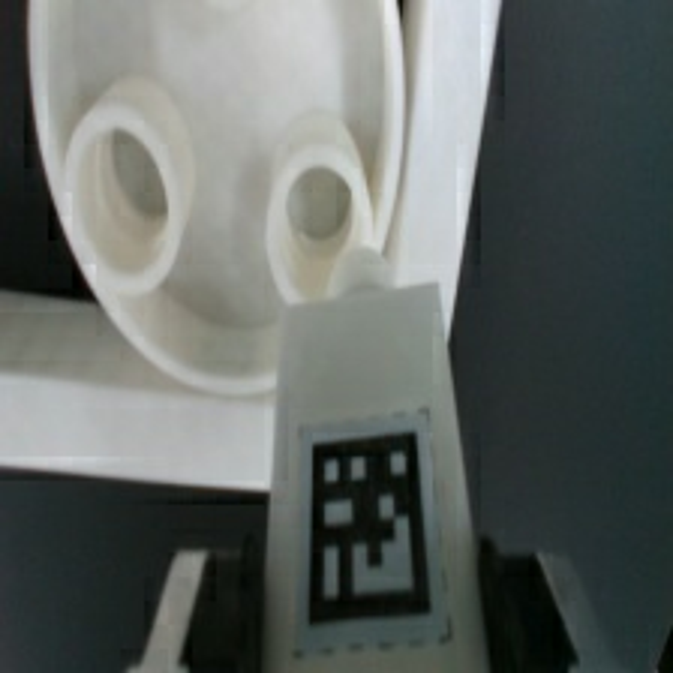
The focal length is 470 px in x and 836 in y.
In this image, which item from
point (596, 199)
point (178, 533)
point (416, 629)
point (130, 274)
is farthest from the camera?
point (178, 533)

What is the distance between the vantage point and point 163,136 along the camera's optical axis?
13.6 centimetres

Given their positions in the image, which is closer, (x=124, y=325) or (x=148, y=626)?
(x=124, y=325)

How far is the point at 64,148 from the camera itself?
135 mm

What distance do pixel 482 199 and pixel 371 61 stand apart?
0.055 meters

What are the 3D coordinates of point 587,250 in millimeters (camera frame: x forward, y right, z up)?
(185, 95, 18)

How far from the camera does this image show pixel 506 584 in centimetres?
7.2

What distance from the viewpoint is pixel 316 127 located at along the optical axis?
144 millimetres

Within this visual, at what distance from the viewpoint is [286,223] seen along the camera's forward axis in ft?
0.507

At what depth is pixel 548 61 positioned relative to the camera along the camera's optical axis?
164 mm

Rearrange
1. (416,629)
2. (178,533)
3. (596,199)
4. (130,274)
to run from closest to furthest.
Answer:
(416,629) < (130,274) < (596,199) < (178,533)

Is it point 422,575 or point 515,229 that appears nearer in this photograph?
point 422,575

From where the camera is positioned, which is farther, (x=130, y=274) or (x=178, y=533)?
(x=178, y=533)

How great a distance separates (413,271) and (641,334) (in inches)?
4.45

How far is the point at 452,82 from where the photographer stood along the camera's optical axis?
0.133m

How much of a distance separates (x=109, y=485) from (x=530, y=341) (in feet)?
0.579

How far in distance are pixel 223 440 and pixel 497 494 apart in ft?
0.406

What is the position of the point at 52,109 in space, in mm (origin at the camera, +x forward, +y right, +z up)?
(130, -79, 34)

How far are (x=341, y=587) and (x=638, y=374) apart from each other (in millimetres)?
181

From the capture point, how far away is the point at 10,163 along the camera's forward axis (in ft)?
0.526

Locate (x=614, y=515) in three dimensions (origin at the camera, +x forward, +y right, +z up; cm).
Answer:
(22.3, 12.8, -4.8)

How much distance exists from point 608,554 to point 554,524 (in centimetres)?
3.2

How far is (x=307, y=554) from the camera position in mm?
74
